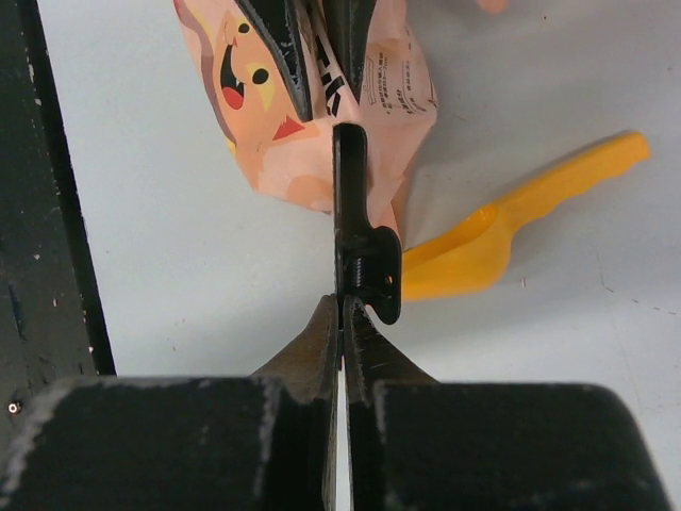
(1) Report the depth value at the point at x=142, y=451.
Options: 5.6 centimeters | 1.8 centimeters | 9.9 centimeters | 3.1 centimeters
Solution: 3.1 centimeters
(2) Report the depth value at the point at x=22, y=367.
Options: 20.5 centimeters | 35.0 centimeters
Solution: 35.0 centimeters
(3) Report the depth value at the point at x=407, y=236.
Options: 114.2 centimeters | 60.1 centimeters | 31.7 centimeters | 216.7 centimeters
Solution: 31.7 centimeters
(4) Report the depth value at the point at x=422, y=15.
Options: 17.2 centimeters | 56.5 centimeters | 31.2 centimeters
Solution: 31.2 centimeters
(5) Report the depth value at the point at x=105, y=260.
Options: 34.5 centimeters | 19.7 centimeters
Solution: 34.5 centimeters
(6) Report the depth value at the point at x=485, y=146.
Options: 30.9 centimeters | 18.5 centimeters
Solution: 30.9 centimeters
